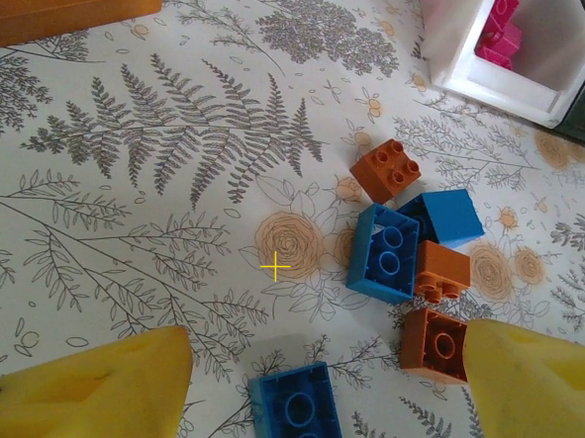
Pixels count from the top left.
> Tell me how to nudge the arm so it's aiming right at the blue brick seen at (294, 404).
Adjust 1.3 cm left and 8.0 cm down.
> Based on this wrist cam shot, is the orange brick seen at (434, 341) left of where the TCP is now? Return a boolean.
false
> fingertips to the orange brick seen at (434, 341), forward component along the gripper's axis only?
That'd be 8.0 cm.
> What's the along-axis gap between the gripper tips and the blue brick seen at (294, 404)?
4.2 cm from the fingertips.
